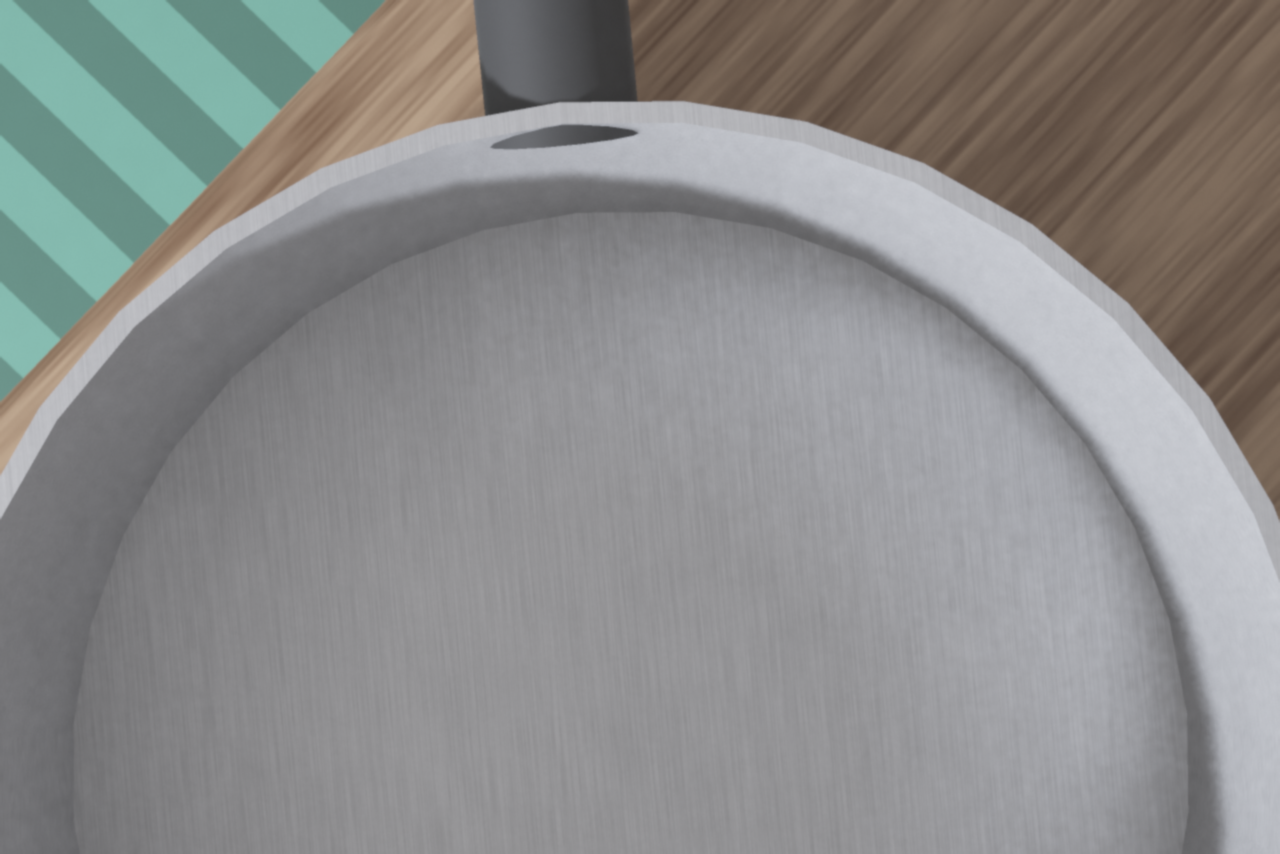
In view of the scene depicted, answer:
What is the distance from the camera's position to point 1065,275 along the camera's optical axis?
21.42 inches

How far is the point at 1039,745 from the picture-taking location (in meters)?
0.653

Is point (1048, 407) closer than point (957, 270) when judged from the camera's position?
No

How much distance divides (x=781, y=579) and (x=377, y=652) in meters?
0.069

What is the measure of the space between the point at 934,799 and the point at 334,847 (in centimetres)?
10.1

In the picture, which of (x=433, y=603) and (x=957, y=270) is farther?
(x=433, y=603)

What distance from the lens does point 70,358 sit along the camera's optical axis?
2.163 ft

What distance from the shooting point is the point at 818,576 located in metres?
0.654

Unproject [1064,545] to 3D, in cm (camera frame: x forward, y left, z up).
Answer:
(65.4, -7.1, -2.0)

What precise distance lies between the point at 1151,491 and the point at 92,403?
0.171 m

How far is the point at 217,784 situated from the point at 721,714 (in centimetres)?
8.6

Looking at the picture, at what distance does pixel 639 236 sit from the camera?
2.151ft

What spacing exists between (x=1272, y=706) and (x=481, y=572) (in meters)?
0.146

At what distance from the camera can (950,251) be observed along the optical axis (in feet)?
1.934

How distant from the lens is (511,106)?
0.547m

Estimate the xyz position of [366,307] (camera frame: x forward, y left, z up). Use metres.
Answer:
(0.655, 0.046, 0.020)

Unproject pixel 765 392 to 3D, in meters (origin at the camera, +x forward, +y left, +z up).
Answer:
(0.655, -0.021, 0.006)

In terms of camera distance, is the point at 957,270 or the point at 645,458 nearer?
the point at 957,270

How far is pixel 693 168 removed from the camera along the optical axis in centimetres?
59.4

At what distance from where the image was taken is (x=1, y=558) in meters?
0.555

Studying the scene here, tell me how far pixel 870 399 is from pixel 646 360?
0.038m
